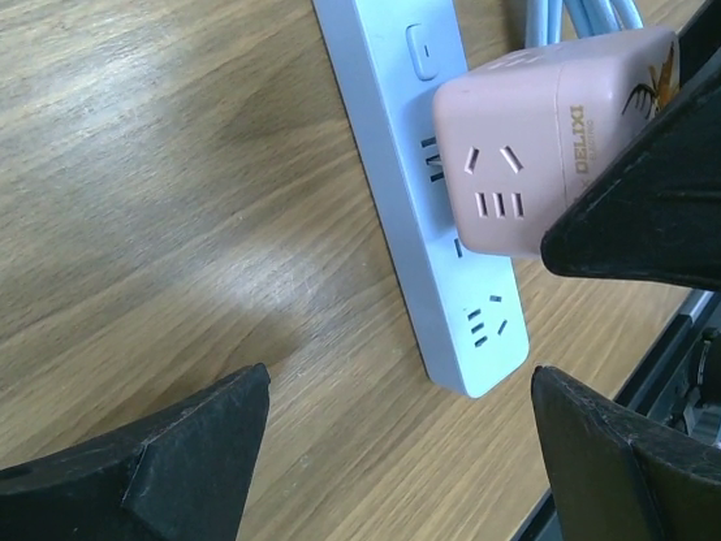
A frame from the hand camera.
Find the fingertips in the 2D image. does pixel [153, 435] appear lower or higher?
Pixel [153, 435] is lower in the 2D image.
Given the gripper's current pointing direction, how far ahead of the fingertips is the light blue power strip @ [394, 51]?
9.6 cm along the approach axis.
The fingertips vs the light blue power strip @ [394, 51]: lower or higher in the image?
In the image, the fingertips appear lower than the light blue power strip @ [394, 51].
